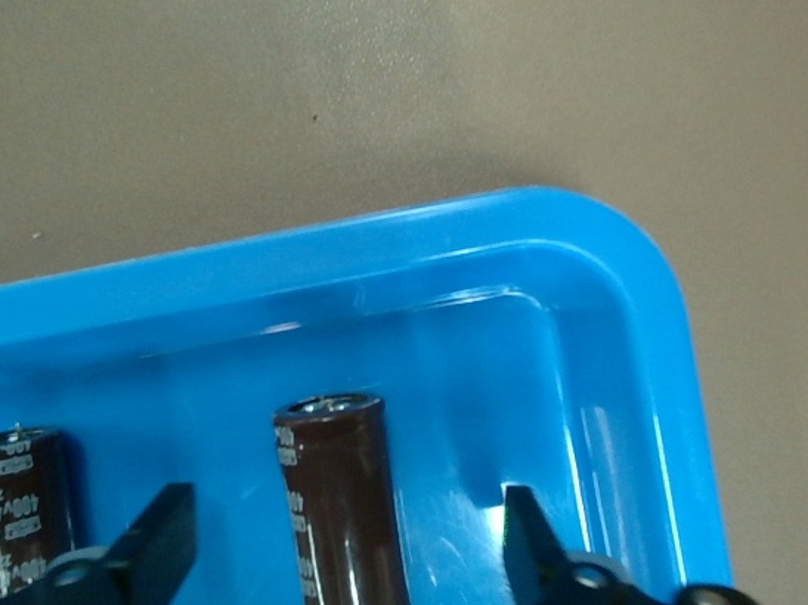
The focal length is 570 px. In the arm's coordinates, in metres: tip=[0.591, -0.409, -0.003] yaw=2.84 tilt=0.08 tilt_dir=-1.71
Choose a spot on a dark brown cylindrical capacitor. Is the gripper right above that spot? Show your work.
Dark brown cylindrical capacitor: at (331, 437)
Spot straight below the gripper: (348, 520)
Offset right in the image ≈ -0.001 m
Offset up in the image ≈ 0.031 m
Image right, in the arm's axes = (cos(yaw), sin(yaw)) = (cos(2.84), sin(2.84)) = (-0.955, 0.297)
Image up, in the arm's axes = (-sin(yaw), cos(yaw)) = (-0.297, -0.955)
Move = offset right × image right + offset up × image up = -0.001 × (-0.955, 0.297) + 0.031 × (-0.297, -0.955) = (-0.008, -0.030) m
Target = tip + move = (0.591, -0.409) + (-0.008, -0.030) = (0.583, -0.439) m
Length of the move = √((-0.008)² + (-0.030)²) = 0.031 m
Lined up (within 0.02 m)? 0.031 ≥ 0.02, so no
